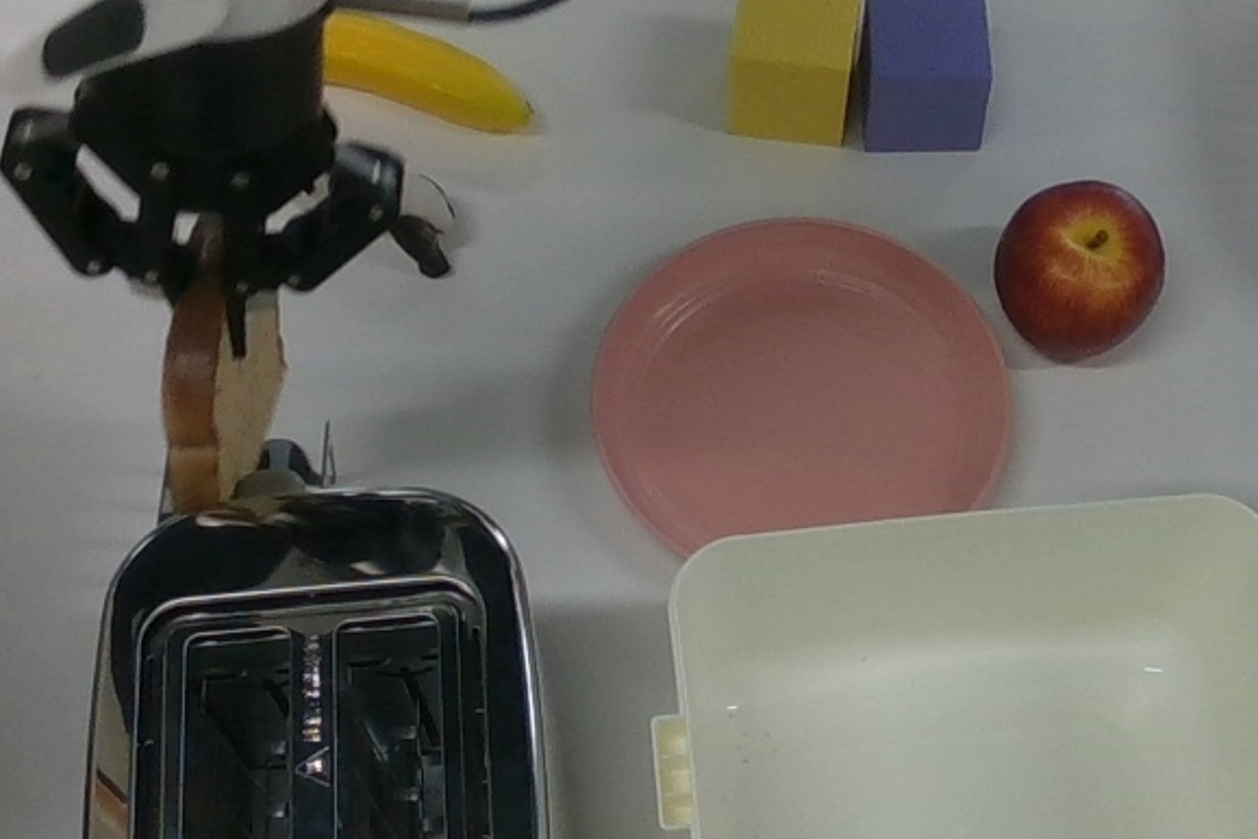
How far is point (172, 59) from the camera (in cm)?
57.6
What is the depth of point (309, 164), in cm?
64.7
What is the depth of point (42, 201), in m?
0.653
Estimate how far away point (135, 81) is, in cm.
58.6
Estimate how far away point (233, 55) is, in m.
0.579
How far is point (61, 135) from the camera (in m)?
0.640
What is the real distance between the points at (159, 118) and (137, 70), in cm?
1.9
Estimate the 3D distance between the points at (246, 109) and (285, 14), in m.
0.040
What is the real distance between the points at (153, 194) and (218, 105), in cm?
6.5
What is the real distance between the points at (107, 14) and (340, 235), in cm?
15.2
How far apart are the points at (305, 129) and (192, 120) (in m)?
0.048
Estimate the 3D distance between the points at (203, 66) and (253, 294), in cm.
13.0
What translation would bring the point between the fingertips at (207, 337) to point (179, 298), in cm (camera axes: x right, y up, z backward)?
-0.2, 1.2, 2.7
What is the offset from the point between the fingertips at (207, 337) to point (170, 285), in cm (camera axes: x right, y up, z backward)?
-0.1, 1.5, 4.1
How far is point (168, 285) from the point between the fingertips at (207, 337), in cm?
4.4
